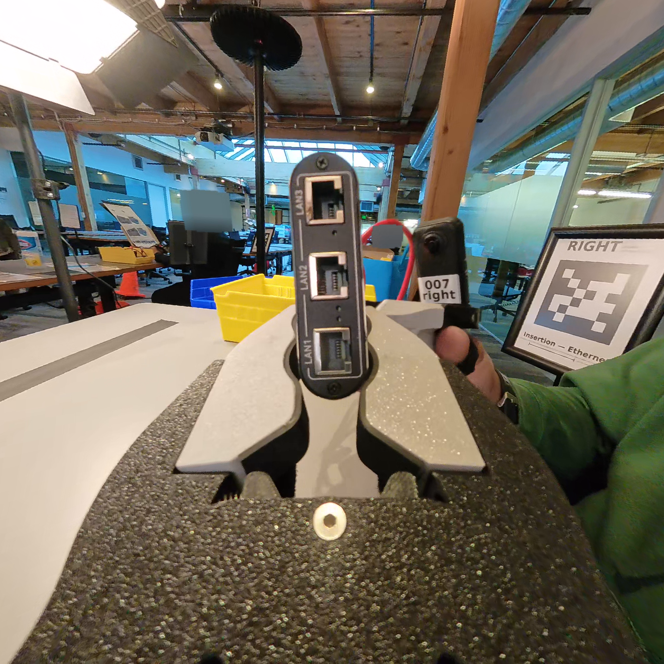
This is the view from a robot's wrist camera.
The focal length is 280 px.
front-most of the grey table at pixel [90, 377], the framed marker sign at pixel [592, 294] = grey table
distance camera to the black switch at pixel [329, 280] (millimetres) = 85
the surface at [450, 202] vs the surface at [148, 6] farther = surface at [450, 202]
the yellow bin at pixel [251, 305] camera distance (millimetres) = 491
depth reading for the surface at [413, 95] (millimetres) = 4214
